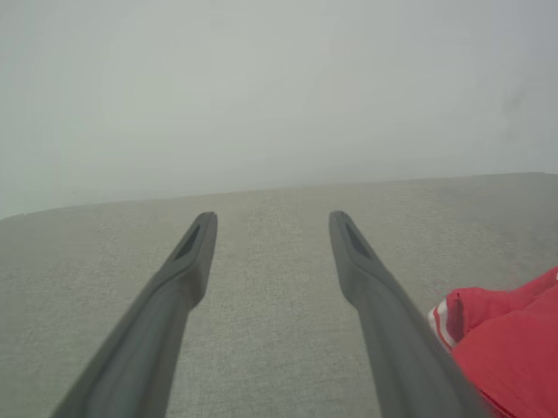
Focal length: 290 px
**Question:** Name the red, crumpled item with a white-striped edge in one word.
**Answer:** Cloth

**Question:** how far away is point [552, 38] from the point @ [272, 325]
In millimeters, please.
**Answer:** approx. 897 millimeters

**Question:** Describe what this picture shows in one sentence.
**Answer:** Two dark gripper fingers reach over a plain grey surface in front of a pale wall, with a crumpled red cloth item at the lower right.

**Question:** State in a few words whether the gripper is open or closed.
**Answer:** It is open.

